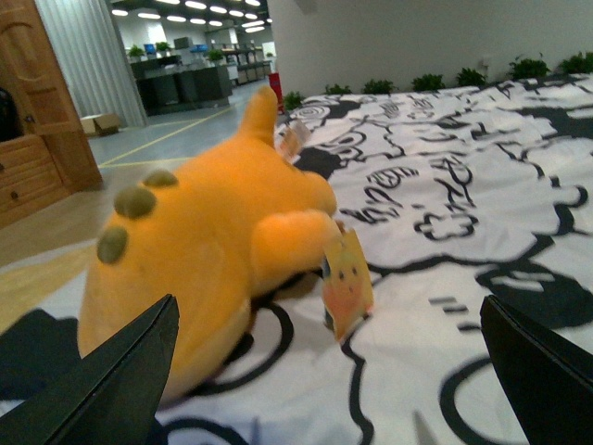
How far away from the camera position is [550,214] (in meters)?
0.361

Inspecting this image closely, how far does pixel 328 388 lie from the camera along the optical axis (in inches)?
8.25

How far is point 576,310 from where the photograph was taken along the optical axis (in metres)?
0.242

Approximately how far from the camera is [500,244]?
327 millimetres

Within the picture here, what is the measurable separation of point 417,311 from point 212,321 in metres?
0.141

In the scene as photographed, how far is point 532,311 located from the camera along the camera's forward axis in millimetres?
246

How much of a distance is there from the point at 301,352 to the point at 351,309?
44 millimetres

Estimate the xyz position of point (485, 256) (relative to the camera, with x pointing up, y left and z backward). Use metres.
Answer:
(-0.025, -0.161, -0.313)

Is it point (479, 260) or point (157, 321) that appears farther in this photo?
point (479, 260)

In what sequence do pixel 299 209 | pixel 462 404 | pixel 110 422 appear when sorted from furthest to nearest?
1. pixel 299 209
2. pixel 462 404
3. pixel 110 422

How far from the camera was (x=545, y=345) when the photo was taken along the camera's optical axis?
0.079m

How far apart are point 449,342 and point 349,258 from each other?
8.1 centimetres

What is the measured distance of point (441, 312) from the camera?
25.4 centimetres

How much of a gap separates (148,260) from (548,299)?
0.262 m

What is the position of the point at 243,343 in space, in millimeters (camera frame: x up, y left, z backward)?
(-77, 35, -243)

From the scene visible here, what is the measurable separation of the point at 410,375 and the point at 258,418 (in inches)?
3.47

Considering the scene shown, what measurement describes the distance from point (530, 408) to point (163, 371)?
8.7 cm

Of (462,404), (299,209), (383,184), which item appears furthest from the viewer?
(383,184)

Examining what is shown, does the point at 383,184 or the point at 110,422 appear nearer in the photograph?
the point at 110,422

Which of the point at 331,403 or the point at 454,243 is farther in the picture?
the point at 454,243

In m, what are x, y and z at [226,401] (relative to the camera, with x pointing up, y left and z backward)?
(-0.099, 0.040, -0.208)

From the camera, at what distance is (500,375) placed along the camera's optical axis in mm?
93

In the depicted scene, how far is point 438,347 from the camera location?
22.6 cm
